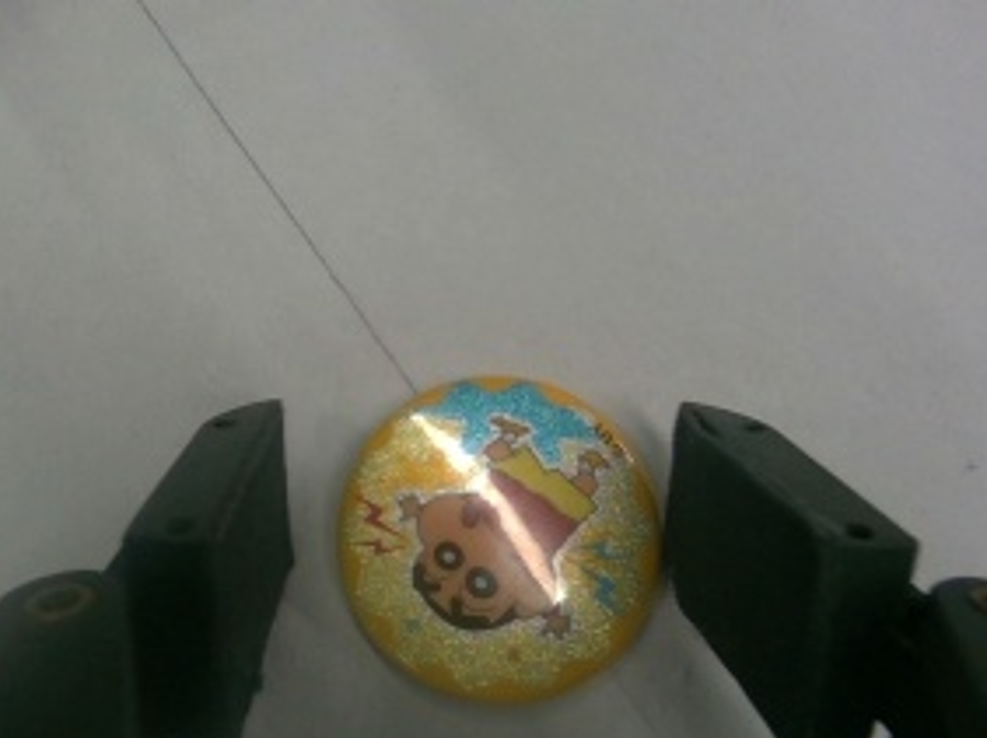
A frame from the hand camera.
Q: Find the true width of the round glittery yellow badge. Measure in centimetres.
A: About 4.2 cm across.
Q: Depth estimate for the round glittery yellow badge, please. Measure in centimetres.
A: Its depth is about 10.1 cm.
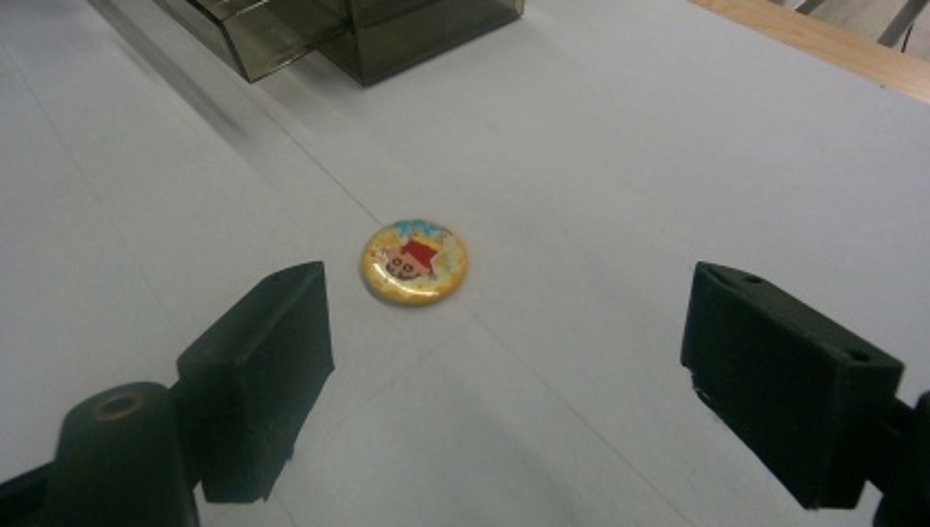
Q: Depth estimate for the round glittery yellow badge, please. Measure in centimetres.
A: Its depth is about 19.9 cm.
